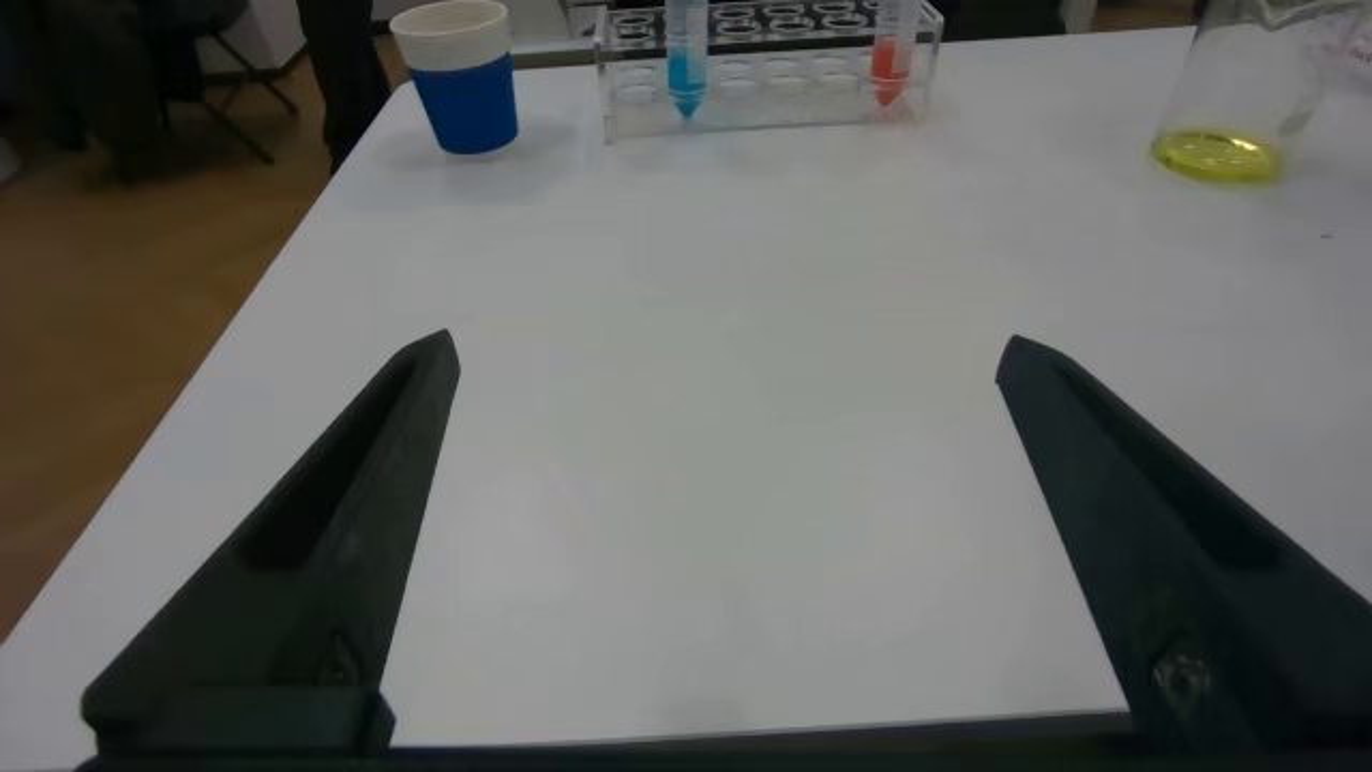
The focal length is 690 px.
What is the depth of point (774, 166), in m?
0.473
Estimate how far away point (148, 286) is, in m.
1.722
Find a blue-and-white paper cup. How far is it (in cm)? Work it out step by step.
Pixel: (455, 95)
Endpoints: (414, 82), (510, 72)
Span in pixels = sqrt((510 - 414)^2 + (82 - 72)^2) = 97 px
True span: about 6.4 cm
Depth = focal length * true span / span in pixels = 690 * 6.4 / 97 = 45.5 cm
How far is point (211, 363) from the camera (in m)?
0.351
